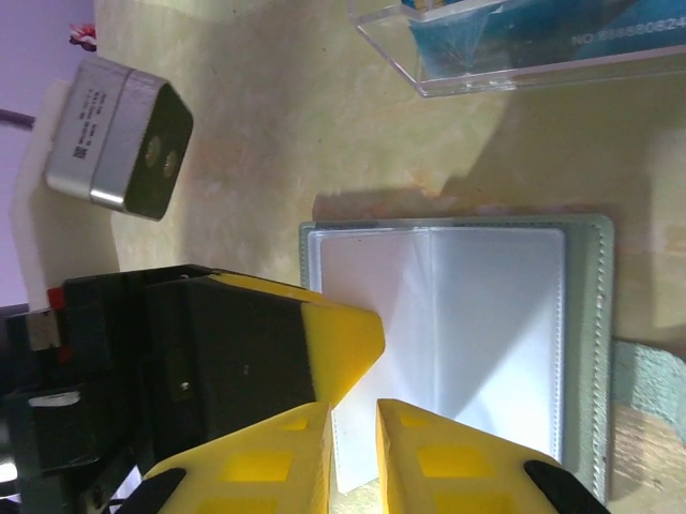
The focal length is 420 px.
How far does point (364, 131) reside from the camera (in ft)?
0.680

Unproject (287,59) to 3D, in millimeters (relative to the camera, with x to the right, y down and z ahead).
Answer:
(-34, -117, 246)

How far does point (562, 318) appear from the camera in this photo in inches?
5.53

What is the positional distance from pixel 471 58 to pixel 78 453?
17.3 centimetres

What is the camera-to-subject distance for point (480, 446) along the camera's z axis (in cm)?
6.9

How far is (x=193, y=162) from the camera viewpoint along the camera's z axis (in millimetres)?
349

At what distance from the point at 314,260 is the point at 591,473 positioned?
15.6 centimetres

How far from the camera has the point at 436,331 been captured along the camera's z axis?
0.584 ft

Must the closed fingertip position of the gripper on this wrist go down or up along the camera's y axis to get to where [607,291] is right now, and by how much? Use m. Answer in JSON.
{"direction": "up", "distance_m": 0.025}

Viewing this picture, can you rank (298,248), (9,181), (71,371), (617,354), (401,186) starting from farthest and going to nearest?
1. (9,181)
2. (298,248)
3. (401,186)
4. (617,354)
5. (71,371)

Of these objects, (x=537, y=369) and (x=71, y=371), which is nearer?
(x=71, y=371)

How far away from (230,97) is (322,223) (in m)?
0.131

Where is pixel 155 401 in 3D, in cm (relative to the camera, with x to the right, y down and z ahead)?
(-5.3, 4.0, 11.6)

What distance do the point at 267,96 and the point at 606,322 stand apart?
22.4cm

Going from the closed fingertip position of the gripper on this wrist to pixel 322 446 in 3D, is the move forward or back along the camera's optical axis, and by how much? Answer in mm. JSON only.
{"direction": "back", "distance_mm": 22}

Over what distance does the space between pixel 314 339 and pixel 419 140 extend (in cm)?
10.8

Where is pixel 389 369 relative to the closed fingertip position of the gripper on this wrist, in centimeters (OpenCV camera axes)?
(1.9, 1.7, 10.7)

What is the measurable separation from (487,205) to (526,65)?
0.051 m

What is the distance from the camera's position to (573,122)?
0.139 meters

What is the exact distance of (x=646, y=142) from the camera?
0.411ft

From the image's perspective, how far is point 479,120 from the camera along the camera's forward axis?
0.163 meters

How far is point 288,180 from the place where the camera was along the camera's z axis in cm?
25.6

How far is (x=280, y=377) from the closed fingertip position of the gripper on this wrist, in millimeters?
31

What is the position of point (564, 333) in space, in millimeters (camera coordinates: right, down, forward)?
(74, 26, 140)

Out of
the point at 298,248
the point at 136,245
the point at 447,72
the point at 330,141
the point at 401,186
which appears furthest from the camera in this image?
the point at 136,245

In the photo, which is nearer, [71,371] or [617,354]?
[71,371]

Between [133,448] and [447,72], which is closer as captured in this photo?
[133,448]
